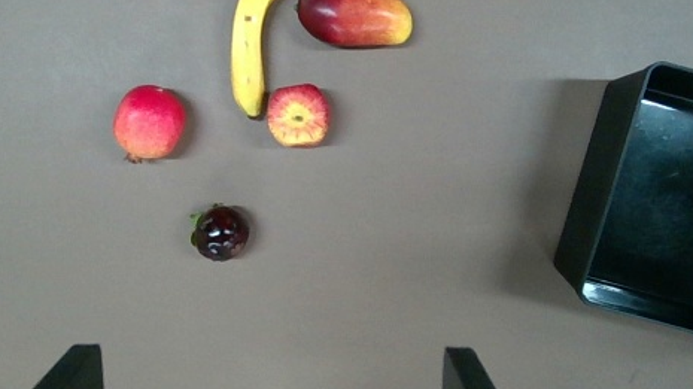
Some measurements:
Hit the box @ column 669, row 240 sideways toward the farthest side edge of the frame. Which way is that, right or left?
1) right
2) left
2

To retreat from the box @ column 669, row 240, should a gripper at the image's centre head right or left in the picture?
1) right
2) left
2

